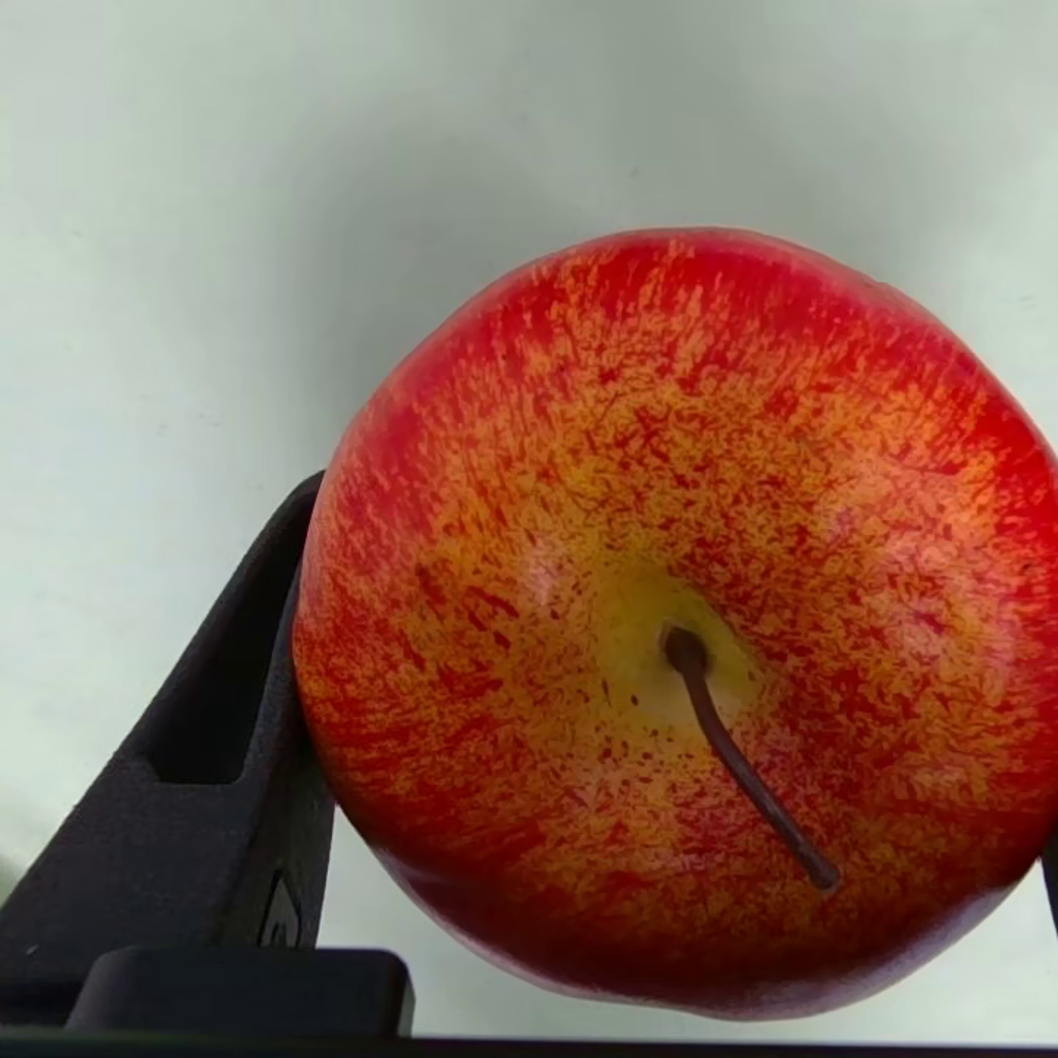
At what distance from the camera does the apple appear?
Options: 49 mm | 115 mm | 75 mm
75 mm

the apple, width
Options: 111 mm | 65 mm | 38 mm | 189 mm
65 mm

